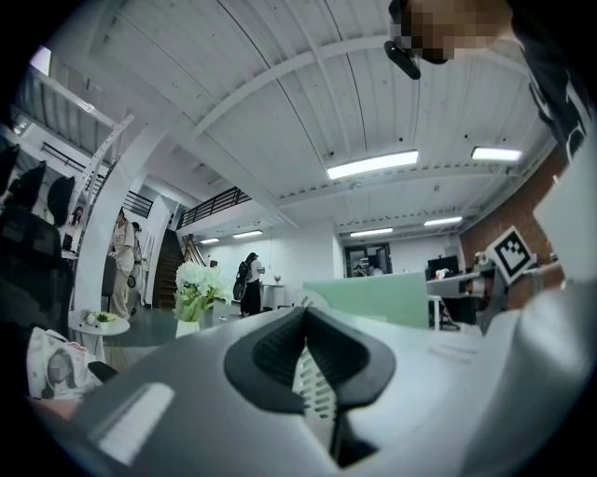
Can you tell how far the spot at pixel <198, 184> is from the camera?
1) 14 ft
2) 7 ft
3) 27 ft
1) 14 ft

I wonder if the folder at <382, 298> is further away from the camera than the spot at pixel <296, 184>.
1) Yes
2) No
2) No

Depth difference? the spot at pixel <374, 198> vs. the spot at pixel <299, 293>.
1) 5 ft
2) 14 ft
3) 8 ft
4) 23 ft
3) 8 ft

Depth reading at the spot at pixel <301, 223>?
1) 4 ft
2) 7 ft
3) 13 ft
3) 13 ft

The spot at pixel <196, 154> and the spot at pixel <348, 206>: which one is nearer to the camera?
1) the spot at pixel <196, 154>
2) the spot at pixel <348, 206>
1) the spot at pixel <196, 154>

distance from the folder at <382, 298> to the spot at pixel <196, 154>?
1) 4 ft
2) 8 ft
2) 8 ft

